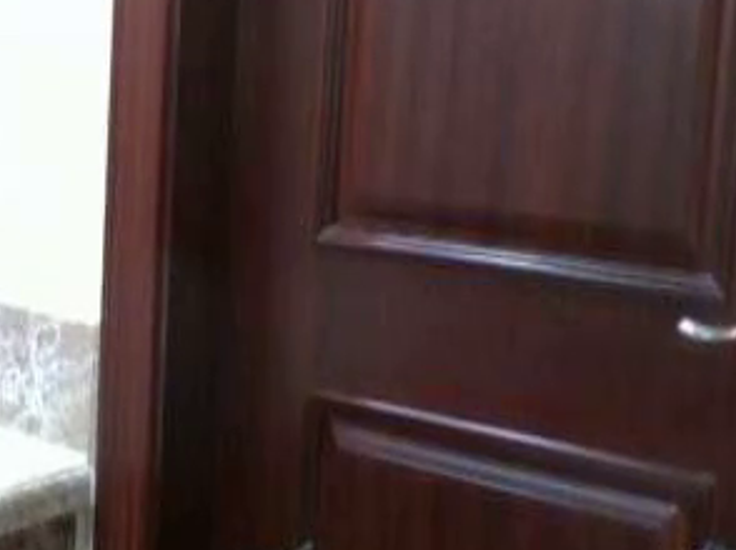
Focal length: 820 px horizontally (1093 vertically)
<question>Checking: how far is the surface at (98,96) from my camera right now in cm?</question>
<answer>97.5</answer>
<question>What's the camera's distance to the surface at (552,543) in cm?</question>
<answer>82.5</answer>
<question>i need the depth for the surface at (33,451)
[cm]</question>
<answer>96.3</answer>
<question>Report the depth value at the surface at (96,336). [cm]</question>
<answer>95.5</answer>
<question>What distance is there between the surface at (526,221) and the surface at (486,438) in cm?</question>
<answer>17.8</answer>
